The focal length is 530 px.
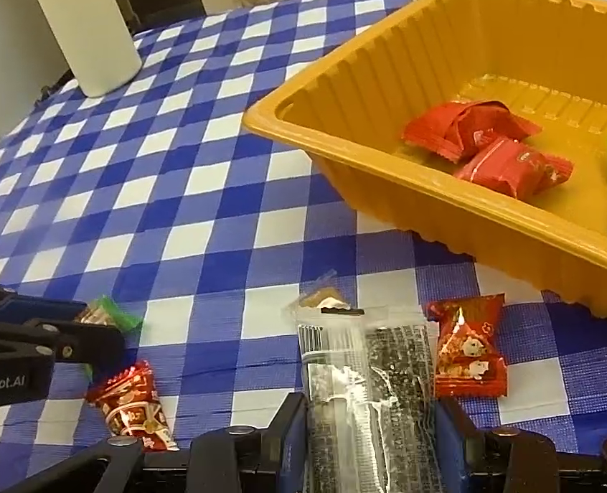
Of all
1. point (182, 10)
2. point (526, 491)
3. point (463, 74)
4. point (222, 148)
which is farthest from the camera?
point (182, 10)

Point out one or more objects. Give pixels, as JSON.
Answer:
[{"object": "clear sachet", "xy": [369, 415]}]

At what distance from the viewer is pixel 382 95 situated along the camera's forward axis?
0.970 feet

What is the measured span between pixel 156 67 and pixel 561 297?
1.447 ft

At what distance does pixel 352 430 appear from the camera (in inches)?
5.12

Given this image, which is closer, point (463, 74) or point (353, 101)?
point (353, 101)

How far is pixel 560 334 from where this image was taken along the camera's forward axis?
0.20 metres

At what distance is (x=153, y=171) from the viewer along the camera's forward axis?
367 millimetres

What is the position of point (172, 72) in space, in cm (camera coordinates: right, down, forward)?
(-12.6, -16.4, 48.0)

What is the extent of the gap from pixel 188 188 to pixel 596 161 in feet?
0.81

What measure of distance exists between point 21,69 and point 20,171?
224.8 centimetres

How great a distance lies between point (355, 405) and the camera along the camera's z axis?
0.13 metres

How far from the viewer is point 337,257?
0.26 meters

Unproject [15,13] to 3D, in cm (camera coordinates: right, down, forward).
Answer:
(-141.3, -112.2, 214.1)

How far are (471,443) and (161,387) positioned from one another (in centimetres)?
17.9

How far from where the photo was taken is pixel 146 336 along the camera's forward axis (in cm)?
26.1

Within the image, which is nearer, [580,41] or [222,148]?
[580,41]

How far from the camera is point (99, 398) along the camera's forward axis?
0.743ft
